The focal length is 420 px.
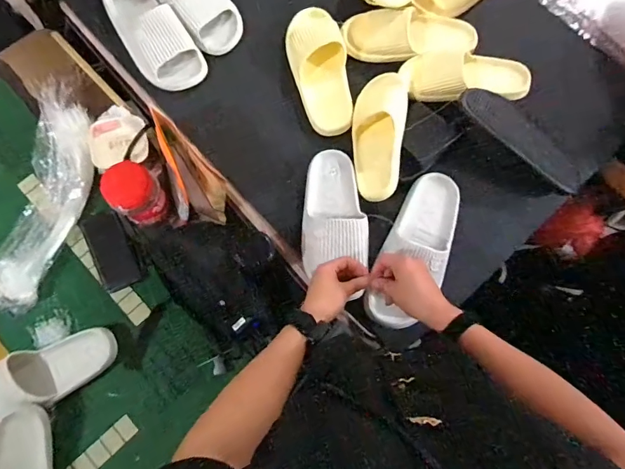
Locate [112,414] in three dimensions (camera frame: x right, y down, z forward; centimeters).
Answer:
(-36.4, 32.7, 76.7)

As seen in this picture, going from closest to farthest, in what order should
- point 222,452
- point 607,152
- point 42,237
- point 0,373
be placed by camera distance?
point 222,452 → point 0,373 → point 42,237 → point 607,152

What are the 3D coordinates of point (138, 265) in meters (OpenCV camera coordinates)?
(-0.342, 0.060, 0.828)

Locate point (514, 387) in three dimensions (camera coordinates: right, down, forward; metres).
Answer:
(0.245, 0.186, 0.513)

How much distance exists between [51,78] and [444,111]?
0.83 meters

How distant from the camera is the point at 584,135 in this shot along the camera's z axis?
3.186 feet

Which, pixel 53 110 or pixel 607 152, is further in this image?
pixel 607 152

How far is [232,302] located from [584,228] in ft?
2.79

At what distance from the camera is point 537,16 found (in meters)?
0.92

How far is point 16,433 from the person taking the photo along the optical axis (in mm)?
696

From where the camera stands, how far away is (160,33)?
2.627 feet

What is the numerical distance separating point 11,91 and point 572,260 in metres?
1.37

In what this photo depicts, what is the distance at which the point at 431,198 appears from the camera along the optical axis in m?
0.76

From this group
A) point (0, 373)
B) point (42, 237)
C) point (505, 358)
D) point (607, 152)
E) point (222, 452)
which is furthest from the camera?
point (607, 152)

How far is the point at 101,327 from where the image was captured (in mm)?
805

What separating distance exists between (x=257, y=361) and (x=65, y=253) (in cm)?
53.6

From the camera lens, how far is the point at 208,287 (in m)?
0.81

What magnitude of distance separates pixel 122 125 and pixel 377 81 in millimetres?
511

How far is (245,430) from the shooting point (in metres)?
0.45

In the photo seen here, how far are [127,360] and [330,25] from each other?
74.8 cm

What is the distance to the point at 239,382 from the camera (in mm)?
486

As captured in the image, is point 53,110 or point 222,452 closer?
point 222,452

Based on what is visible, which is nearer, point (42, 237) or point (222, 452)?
point (222, 452)
